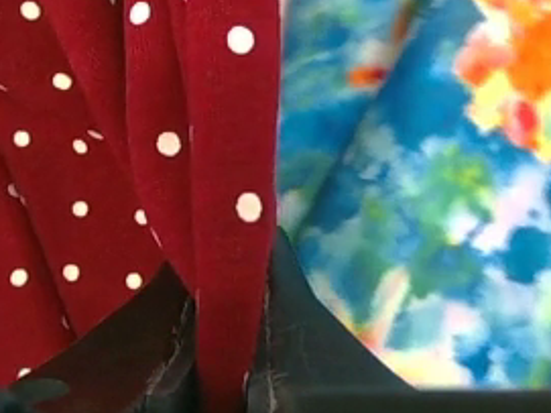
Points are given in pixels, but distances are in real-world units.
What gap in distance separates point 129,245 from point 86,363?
0.280 feet

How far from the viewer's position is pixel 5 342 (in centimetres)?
17.3

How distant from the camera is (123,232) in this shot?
172 mm

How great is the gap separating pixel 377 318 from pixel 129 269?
0.169 ft

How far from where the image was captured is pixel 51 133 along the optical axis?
17.9cm

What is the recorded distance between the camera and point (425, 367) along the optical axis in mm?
158

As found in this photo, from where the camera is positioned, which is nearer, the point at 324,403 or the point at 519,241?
the point at 324,403

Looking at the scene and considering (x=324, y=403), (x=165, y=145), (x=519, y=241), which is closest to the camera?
(x=324, y=403)

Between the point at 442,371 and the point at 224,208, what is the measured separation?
7.6 cm

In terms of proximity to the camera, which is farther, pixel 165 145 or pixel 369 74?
pixel 369 74

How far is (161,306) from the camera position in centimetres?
10.5

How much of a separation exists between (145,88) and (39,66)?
0.05m

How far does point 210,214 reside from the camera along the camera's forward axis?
0.10 m

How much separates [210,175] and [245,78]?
0.01 meters

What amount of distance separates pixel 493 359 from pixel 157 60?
0.09 meters

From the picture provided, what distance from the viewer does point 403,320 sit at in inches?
6.30

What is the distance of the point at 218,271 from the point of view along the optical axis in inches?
3.93

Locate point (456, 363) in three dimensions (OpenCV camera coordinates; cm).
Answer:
(3.5, 3.0, 15.9)

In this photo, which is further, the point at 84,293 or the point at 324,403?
the point at 84,293

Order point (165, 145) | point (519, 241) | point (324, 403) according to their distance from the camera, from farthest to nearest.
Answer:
point (519, 241)
point (165, 145)
point (324, 403)

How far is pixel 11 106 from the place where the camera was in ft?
0.60

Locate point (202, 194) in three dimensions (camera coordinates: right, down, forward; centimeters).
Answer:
(-0.9, -0.2, 10.1)

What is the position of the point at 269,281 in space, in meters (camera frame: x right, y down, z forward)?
(-0.001, 0.010, 0.114)
